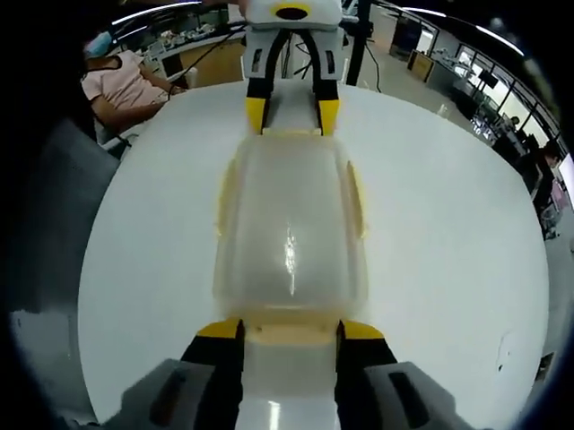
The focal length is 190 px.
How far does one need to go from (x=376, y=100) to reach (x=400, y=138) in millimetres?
111

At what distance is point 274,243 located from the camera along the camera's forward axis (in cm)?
13.0

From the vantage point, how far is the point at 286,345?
10.6 cm

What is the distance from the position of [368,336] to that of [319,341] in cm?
3.5

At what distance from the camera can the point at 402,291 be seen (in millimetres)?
130

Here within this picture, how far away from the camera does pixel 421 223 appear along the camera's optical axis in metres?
0.156

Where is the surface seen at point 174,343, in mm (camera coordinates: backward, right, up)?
(-110, -91, -91)

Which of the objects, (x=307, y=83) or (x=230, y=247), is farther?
(x=307, y=83)

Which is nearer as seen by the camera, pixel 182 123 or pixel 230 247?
pixel 230 247

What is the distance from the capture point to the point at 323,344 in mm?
106

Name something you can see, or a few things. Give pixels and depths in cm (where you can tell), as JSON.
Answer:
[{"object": "table", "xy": [449, 233], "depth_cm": 15.2}, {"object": "clear plastic container", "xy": [288, 234]}]

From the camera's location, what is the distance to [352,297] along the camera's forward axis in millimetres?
119

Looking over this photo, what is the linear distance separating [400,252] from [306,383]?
0.433 ft

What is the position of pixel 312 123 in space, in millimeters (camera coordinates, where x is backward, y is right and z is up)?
(-208, 31, 133)

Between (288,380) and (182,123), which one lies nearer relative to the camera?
(288,380)

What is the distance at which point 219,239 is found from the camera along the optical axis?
0.459ft

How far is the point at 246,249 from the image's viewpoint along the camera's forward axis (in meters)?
0.128

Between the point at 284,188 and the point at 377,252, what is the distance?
92 mm
